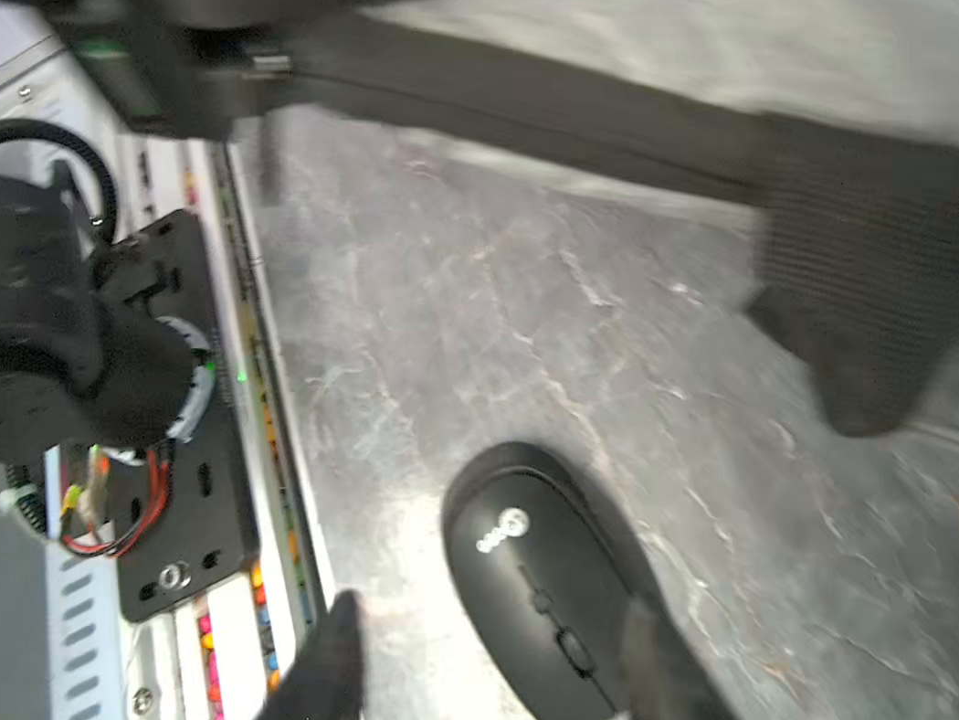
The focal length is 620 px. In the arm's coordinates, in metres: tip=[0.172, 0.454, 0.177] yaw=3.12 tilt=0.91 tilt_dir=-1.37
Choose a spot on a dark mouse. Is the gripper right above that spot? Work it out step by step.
Dark mouse: pixel (541, 584)
Where the gripper would land: (594, 606)
Gap right in the picture ≈ -0.018 m
Gap up in the picture ≈ 0.008 m
Picture right, in the arm's axes = (cos(yaw), sin(yaw)) = (cos(3.12), sin(3.12)) = (-1.000, 0.022)
Picture up, in the arm's axes = (-sin(yaw), cos(yaw)) = (-0.022, -1.000)
Move = gap right * picture right + gap up * picture up = -0.018 * (-1.000, 0.022) + 0.008 * (-0.022, -1.000) = (0.018, -0.008) m
Goal = tip + move = (0.172, 0.454) + (0.018, -0.008) = (0.190, 0.446) m
Distance to move = sqrt(0.018^2 + (-0.008)^2) = 0.01970 m
Lined up (within 0.02 m)? 0.01970 < 0.02, so yes
